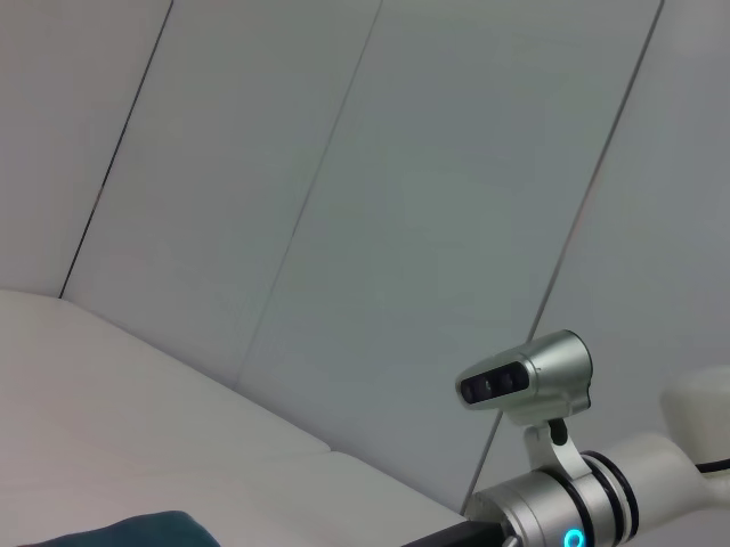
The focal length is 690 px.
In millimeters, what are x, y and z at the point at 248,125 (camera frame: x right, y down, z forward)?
(-175, -244, 1116)

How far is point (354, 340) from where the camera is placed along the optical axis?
983 mm

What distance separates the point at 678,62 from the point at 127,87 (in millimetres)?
852

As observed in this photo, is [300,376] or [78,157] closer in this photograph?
[300,376]

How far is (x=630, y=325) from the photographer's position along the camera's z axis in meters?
0.83

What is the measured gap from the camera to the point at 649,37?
2.873 feet

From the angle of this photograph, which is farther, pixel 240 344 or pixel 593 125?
pixel 240 344

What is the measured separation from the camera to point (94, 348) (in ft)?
3.20

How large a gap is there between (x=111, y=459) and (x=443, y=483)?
441 millimetres

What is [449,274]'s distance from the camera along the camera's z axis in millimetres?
938

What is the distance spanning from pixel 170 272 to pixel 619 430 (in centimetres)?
71.5

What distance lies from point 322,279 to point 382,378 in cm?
17.4

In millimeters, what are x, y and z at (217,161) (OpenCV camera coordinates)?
(-227, -190, 1132)

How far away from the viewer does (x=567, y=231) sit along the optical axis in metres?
0.88

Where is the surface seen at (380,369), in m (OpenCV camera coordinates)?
(0.032, 0.127, 0.959)

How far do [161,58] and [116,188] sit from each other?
0.24 m

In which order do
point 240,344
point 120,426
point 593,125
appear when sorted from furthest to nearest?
point 240,344 → point 593,125 → point 120,426

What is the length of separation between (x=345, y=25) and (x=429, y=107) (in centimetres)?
20.3

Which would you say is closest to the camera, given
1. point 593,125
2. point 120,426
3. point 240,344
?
point 120,426

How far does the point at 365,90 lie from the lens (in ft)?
3.40

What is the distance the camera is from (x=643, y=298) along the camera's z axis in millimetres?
834

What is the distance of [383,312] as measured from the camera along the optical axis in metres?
0.97

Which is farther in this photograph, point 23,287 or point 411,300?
point 23,287
